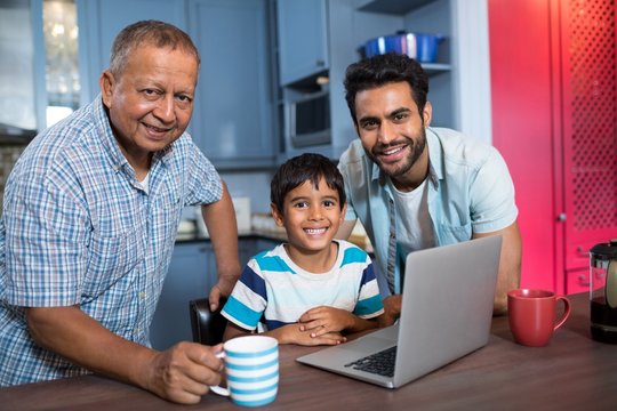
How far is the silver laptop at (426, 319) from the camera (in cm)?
101.5
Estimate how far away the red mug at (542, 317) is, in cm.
114.0
